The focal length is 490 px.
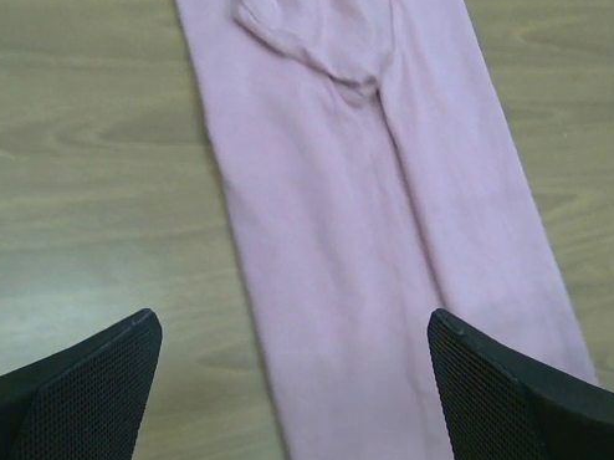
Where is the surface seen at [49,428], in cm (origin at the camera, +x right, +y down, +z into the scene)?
(-4.7, 3.6, 8.5)

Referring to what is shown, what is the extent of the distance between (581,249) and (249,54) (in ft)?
0.978

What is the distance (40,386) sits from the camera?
86 mm

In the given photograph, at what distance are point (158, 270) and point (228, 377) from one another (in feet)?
0.248

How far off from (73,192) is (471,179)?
0.274 meters

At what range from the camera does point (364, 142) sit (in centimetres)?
34.9

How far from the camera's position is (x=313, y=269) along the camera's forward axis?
314 mm

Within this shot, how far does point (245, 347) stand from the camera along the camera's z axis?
292 mm

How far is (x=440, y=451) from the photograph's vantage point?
1.025 ft

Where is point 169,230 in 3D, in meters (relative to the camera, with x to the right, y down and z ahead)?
(-0.083, 0.001, 0.295)

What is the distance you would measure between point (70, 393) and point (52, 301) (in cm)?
19.8

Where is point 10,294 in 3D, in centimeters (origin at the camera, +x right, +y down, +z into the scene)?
(-16.1, 3.5, 26.2)

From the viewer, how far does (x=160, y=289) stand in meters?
0.285

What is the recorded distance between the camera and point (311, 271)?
313 mm

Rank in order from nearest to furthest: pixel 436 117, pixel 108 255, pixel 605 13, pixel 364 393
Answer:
pixel 108 255, pixel 364 393, pixel 436 117, pixel 605 13

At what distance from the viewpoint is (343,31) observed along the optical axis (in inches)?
14.43

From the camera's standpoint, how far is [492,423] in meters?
0.095

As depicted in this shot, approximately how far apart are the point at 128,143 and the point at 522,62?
1.068ft

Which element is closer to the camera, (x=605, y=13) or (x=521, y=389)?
(x=521, y=389)

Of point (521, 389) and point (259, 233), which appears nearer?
point (521, 389)

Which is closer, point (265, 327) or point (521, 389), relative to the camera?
point (521, 389)

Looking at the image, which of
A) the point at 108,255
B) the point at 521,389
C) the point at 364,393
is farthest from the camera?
the point at 364,393

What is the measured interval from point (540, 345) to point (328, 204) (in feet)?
0.624
